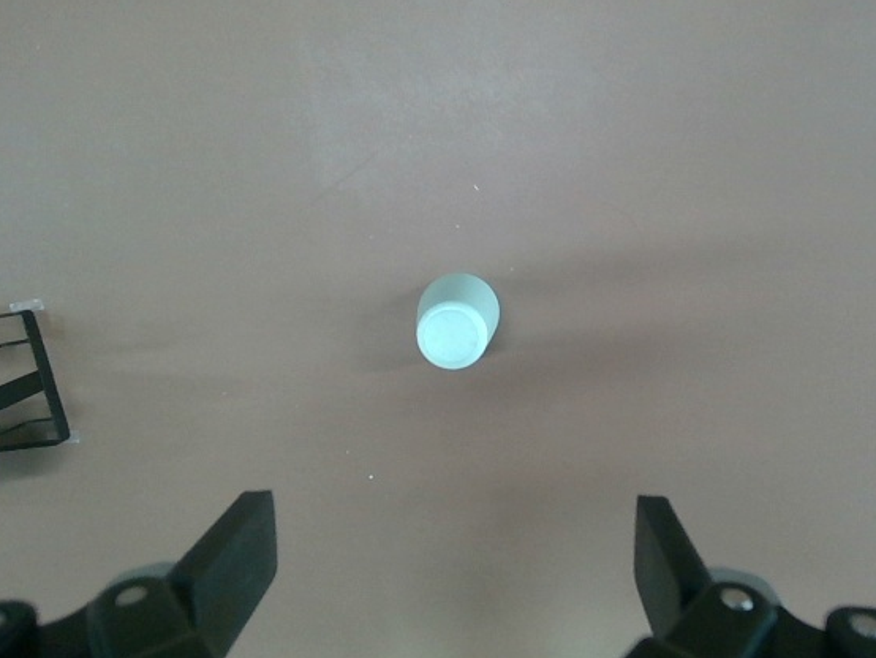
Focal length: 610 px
* **required lateral move for the light blue cup:** left
* **the light blue cup ahead of fingertips along the gripper's axis (centimetres):** 32.2
